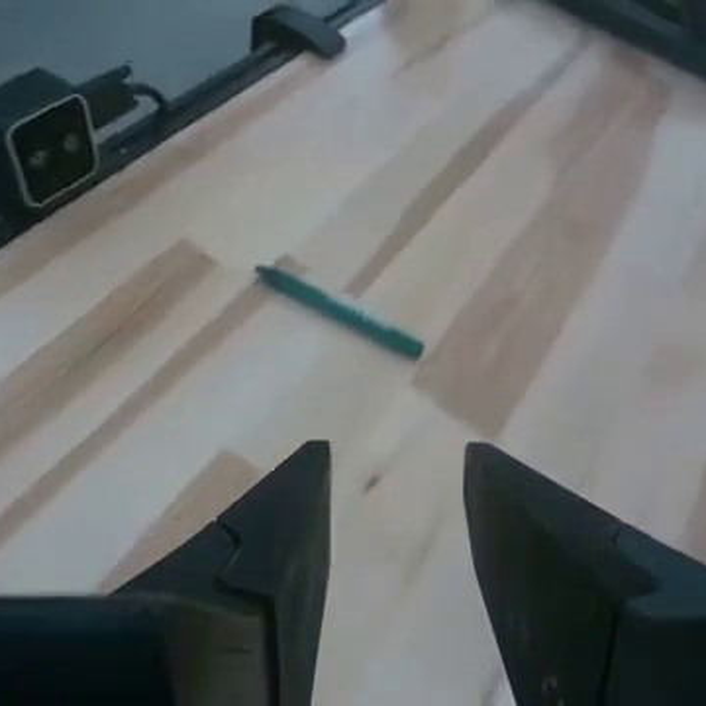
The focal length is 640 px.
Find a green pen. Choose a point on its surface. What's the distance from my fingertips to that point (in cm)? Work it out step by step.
Where the fingertips would meet: at (399, 466), depth ≈ 10.9 cm
Green pen: at (308, 295), depth ≈ 30.3 cm
Forward = object depth − fingertip depth = 30.3 − 10.9 = 19.4 cm
Right of the fingertips ≈ -2.4 cm
Down from the fingertips ≈ -4.8 cm
Straight-line distance = √(forward² + right² + down²) = √(19.4² + (-2.4)² + (-4.8)²) = 20.1 cm
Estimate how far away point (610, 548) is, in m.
0.068
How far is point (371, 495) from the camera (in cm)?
25.6
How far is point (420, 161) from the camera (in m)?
0.380
